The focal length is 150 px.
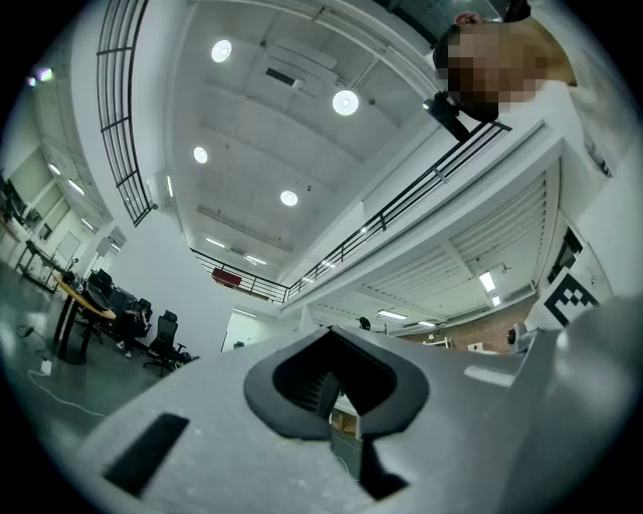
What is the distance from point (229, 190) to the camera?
17.118 feet

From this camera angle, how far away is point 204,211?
6.079 metres

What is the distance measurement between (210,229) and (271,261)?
389.3cm

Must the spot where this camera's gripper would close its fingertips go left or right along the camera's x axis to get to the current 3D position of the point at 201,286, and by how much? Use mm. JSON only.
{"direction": "left", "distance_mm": 3280}

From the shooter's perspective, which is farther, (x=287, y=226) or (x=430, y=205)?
(x=287, y=226)

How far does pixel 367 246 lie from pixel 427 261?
112.4cm

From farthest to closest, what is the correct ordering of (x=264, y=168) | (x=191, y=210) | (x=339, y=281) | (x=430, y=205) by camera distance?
(x=191, y=210) → (x=264, y=168) → (x=339, y=281) → (x=430, y=205)

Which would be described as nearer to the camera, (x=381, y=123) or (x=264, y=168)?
(x=381, y=123)

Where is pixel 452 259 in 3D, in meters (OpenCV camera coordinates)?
(2.227, 0.082, 2.216)

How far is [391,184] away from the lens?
3.255 meters

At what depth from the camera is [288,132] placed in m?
3.627

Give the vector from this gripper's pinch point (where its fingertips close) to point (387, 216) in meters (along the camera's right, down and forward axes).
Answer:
(1.197, -0.810, 2.700)

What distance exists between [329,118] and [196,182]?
571.7 cm

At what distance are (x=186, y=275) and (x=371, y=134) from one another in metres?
6.293

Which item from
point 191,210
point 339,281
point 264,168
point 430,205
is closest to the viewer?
point 430,205

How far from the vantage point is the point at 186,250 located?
11.070ft

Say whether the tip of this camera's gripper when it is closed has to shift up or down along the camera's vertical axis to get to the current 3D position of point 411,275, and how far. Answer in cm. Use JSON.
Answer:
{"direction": "down", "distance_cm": 36.0}

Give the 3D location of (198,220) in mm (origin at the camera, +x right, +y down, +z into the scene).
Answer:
(-6696, -1821, 6523)

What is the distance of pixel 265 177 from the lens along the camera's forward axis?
15.730 feet

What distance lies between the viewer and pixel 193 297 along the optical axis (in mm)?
3066

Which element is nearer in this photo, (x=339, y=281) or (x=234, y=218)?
(x=339, y=281)

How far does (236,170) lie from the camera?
14.984ft

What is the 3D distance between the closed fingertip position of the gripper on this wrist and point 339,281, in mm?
2997

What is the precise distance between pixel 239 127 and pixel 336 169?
3319 mm

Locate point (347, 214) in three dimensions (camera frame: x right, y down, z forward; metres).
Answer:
(0.661, -1.257, 4.580)

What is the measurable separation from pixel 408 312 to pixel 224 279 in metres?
6.534

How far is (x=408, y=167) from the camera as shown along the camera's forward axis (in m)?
2.919
